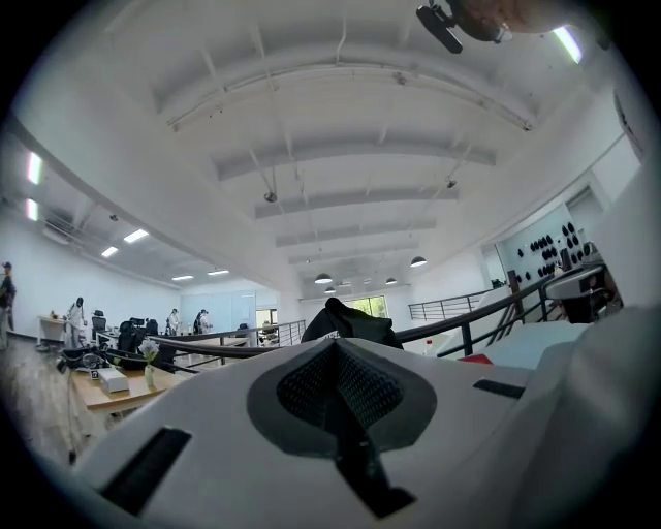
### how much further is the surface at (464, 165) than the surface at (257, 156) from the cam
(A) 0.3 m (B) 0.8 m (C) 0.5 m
(A)

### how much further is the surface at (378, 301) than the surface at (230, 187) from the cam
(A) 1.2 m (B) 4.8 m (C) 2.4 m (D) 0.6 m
(B)

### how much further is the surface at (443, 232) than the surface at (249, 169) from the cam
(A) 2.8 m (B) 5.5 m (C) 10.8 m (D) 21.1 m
(A)

